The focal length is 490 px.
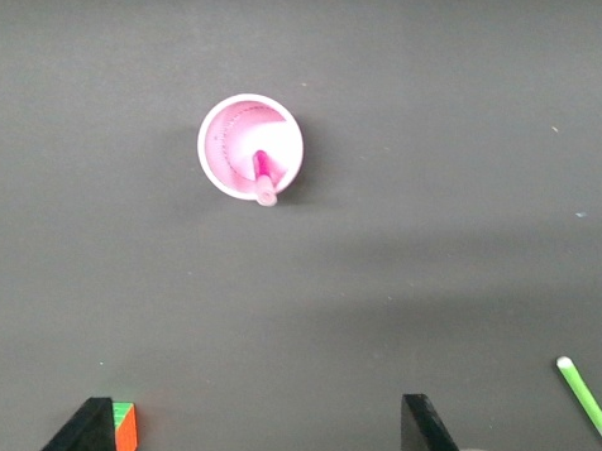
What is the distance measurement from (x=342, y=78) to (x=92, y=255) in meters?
0.335

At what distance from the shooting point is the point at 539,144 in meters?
0.519

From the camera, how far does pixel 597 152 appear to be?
1.704 feet

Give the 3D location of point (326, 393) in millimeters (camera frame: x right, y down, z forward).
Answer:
(30, 198, 571)

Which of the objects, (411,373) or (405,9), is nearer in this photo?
(405,9)

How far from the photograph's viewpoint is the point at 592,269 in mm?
541

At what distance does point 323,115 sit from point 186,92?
5.70 inches

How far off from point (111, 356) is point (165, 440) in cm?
12.4

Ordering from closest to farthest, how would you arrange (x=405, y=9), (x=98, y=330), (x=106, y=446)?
1. (x=106, y=446)
2. (x=405, y=9)
3. (x=98, y=330)

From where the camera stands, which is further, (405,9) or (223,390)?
(223,390)

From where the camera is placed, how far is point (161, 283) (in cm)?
55.1

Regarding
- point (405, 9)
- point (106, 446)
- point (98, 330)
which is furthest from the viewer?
point (98, 330)

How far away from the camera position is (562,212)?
20.91 inches

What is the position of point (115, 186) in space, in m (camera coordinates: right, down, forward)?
(-0.203, -0.043, 0.533)

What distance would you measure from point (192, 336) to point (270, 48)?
328 millimetres

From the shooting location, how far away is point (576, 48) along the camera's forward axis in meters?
0.502

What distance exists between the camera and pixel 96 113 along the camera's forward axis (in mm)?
519

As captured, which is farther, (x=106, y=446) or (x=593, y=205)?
(x=593, y=205)

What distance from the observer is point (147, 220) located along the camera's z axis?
1.767 feet

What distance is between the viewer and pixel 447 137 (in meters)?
0.519

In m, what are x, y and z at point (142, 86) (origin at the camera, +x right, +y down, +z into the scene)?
(-0.167, -0.146, 0.514)

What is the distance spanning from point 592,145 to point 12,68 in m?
0.615

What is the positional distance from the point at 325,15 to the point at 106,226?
32.4 centimetres
